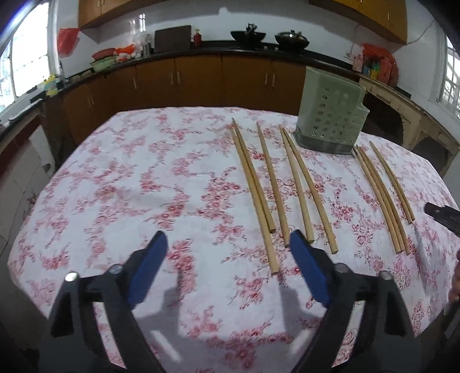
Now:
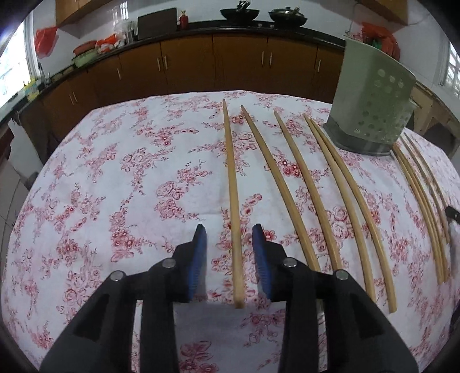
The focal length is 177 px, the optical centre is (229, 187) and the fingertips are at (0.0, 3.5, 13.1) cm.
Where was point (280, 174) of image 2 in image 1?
[250, 158]
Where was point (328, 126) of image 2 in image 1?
[296, 132]
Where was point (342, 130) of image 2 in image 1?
[302, 133]
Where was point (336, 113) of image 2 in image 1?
[300, 122]
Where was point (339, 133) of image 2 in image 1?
[302, 137]
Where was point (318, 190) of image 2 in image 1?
[274, 168]
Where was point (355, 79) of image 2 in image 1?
[310, 96]
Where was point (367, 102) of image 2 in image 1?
[318, 111]
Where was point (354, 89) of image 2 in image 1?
[309, 103]
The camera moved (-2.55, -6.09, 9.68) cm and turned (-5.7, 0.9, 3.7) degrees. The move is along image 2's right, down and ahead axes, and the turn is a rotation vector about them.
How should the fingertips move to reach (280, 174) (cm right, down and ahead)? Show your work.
Match in image 1: (250, 158)
Lens distortion: small
With the camera's turn undone = (250, 158) rotated by (5.7, -0.9, -3.7) degrees = (245, 138)
Shift in y = 138 − 174 = -36 px
Pixels from centre = 138 − 187 = -49 px
Depth = (focal length × move down − pixels from centre × move ahead) ÷ shift = (177 × (-6.09) − (-49) × 9.68) ÷ (-36) = (-1077.93 − (-474.32)) ÷ (-36) = -603.61 ÷ (-36) = 16.8 cm
Right of the camera ≈ 5.0 cm
Down from the camera ≈ -1.3 cm
Offset = (right, down, depth) − fingertips = (5.0, -1.3, 16.8) − (0.0, 3.5, 13.1) = (5.0, -4.8, 3.7) cm
If I closed now, would that point be between the fingertips? no
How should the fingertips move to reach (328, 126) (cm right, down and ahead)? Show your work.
Match in image 1: (296, 132)
Lens distortion: too large to triangulate
Estimated depth ≈ 21.8 cm
Right of the camera ≈ 14.5 cm
Down from the camera ≈ -9.0 cm
Offset = (right, down, depth) − fingertips = (14.5, -9.0, 21.8) − (0.0, 3.5, 13.1) = (14.5, -12.5, 8.7) cm
If I closed now, would that point be between the fingertips? no
